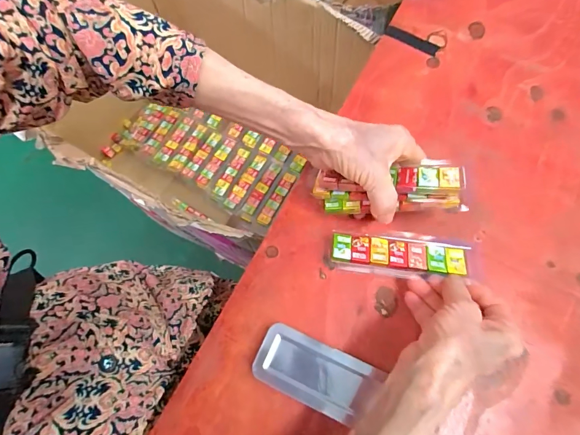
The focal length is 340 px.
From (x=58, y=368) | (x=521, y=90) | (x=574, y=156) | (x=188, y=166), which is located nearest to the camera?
(x=58, y=368)

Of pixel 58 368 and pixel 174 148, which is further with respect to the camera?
pixel 174 148

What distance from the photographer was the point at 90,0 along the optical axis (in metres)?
0.25

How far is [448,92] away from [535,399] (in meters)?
0.32

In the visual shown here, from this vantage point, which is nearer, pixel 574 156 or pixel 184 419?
pixel 184 419

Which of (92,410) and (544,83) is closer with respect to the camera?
(92,410)

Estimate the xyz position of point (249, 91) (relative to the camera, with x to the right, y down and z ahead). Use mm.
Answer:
(-31, -97, 268)

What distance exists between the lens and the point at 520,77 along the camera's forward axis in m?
0.40

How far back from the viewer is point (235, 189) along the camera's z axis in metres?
0.73

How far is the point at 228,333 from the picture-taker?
0.31 metres

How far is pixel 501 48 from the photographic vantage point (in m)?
0.42

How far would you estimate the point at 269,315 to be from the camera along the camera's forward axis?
31.4 cm

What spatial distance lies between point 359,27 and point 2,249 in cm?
51.3

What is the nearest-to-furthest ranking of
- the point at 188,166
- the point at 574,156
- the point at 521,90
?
the point at 574,156, the point at 521,90, the point at 188,166

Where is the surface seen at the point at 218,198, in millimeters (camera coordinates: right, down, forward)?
(-152, -40, 727)

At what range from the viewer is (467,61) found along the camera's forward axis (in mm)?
411

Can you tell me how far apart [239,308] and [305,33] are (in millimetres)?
498

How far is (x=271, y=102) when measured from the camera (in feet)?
0.88

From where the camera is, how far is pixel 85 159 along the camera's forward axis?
454 mm

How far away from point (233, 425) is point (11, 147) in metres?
0.95

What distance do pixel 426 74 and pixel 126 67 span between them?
324 mm

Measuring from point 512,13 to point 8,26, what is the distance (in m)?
0.53

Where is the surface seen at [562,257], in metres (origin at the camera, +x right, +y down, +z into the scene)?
(0.255, 0.038, 0.323)
